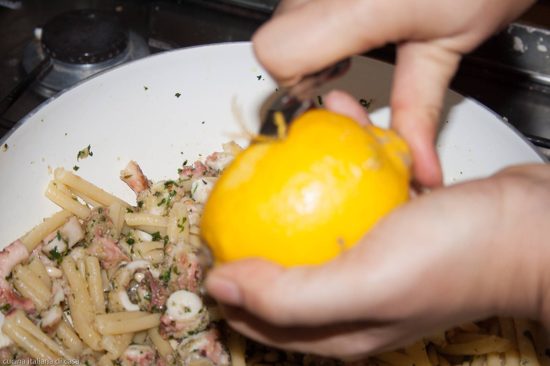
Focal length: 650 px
Compute the norm of the vector from the gas burner at pixel (x=80, y=48) to the burner cap at pixel (x=83, y=37). Reply in plain English.

Straight-line distance, the gas burner at pixel (x=80, y=48) to the burner cap at pixel (x=83, y=37): 0.013 metres.

How far does the gas burner extend at its longest? Use a full sentence.

In the real world, the longest dimension of the gas burner is about 0.080 metres.

Tell me how far into the scene the burner cap sits, measured from the camera. Use a full sentence.

The z-distance from the camera to the burner cap is 0.449 metres.

How much length does the burner cap have? Use a full sentence.

From one end to the other, the burner cap is roughly 0.059 metres.

